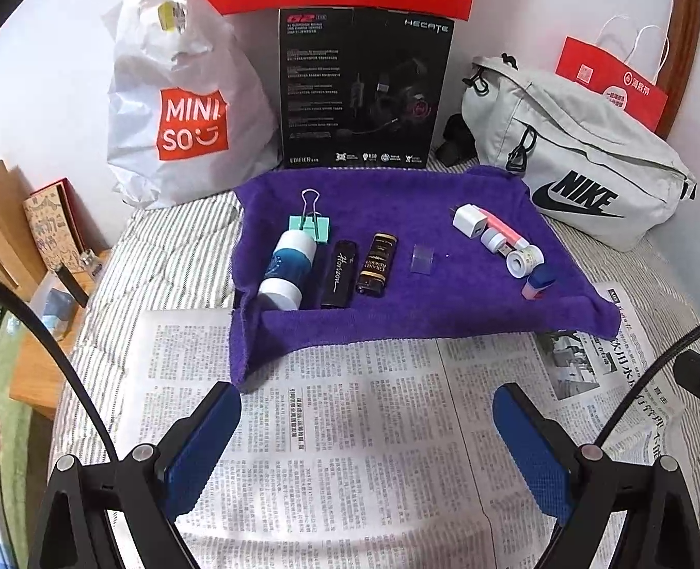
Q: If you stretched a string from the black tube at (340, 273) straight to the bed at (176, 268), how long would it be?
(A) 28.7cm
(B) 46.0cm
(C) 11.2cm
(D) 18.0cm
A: D
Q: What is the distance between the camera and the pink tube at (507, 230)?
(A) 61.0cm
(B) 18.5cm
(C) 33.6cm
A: C
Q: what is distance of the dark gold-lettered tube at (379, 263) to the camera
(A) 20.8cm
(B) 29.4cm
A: B
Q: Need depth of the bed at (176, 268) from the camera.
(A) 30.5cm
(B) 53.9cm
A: A
